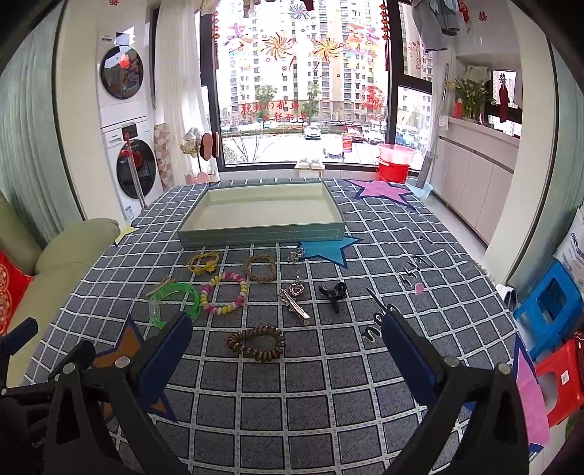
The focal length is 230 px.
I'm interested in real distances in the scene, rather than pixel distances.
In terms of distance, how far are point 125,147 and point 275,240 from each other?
1429 millimetres

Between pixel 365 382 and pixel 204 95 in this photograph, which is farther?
pixel 204 95

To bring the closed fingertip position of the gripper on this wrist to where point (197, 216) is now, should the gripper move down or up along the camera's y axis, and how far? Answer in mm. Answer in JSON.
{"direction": "up", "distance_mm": 108}

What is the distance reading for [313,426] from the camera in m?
0.152

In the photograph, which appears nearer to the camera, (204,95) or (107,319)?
(107,319)

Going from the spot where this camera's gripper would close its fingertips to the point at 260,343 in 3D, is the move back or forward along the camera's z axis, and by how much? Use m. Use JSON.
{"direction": "forward", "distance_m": 0.098}

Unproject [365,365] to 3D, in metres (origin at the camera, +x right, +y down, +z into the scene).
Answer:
(0.083, 0.120, 0.200)

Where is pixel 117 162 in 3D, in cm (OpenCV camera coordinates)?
(-121.8, -63.0, 119.7)

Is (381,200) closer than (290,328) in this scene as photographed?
No

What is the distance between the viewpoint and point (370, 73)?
1549 mm

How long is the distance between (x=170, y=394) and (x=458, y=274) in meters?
0.438

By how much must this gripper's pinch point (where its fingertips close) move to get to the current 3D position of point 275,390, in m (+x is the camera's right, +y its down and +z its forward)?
(-0.011, 0.098, 0.055)

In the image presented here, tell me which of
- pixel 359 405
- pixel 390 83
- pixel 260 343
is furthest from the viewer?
pixel 390 83

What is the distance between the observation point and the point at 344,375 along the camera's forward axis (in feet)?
0.636

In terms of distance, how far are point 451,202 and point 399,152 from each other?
2.170 ft

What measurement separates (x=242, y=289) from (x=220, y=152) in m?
2.201

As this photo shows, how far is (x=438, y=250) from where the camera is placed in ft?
1.116

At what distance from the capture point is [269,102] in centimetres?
183.4

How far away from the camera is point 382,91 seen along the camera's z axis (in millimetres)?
1642

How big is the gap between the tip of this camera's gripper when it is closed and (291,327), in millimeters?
128

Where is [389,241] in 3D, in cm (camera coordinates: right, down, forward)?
(18.7, -1.4, 37.5)

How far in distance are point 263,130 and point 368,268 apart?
2111 mm

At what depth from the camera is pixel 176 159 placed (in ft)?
5.993

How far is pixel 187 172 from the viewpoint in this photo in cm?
192.8

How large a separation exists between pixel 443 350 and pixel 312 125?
7.240ft

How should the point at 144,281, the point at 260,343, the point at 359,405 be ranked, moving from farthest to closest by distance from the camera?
1. the point at 144,281
2. the point at 260,343
3. the point at 359,405

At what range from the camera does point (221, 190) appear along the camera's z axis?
52.9 centimetres
